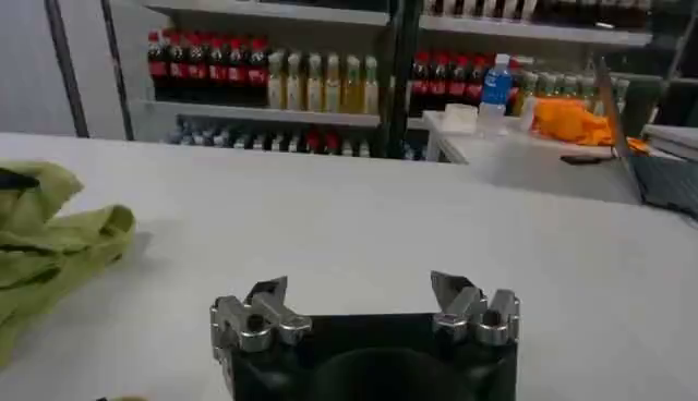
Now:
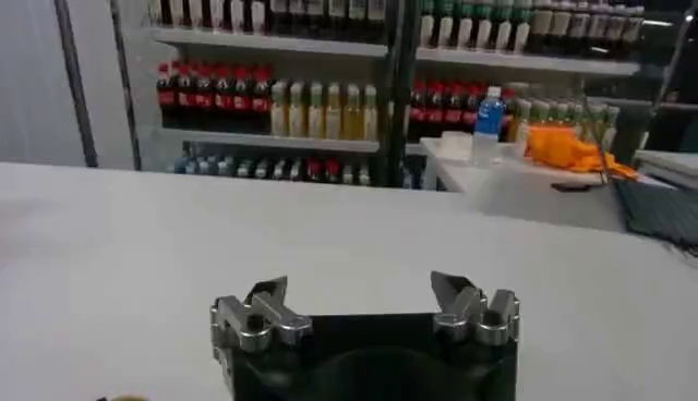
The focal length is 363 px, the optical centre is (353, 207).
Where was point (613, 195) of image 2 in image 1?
[625, 168]
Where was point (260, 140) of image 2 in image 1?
[256, 113]
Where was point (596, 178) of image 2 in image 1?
[605, 151]
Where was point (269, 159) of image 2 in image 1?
[267, 133]
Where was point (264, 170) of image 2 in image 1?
[261, 145]
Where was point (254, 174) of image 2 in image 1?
[251, 148]
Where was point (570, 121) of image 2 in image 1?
[578, 95]
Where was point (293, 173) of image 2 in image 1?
[292, 148]
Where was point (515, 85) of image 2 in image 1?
[521, 58]
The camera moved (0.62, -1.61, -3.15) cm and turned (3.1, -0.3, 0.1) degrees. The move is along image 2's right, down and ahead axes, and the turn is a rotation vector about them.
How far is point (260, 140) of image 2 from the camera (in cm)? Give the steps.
Match in image 1: (256, 113)
Lens distortion: small
Without the rotation = (256, 113) rotated by (-3.1, 0.3, -0.1) degrees = (259, 134)
Shift in y = 134 - 140 = -6 px, too small to triangulate
Estimated depth ≈ 140.3 cm
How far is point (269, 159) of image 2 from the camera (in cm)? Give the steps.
Match in image 1: (267, 133)
Lens distortion: small
Without the rotation = (267, 133) rotated by (-3.1, 0.3, -0.1) degrees = (270, 153)
Shift in y = 153 - 159 = -6 px, too small to triangulate
Estimated depth ≈ 164.0 cm
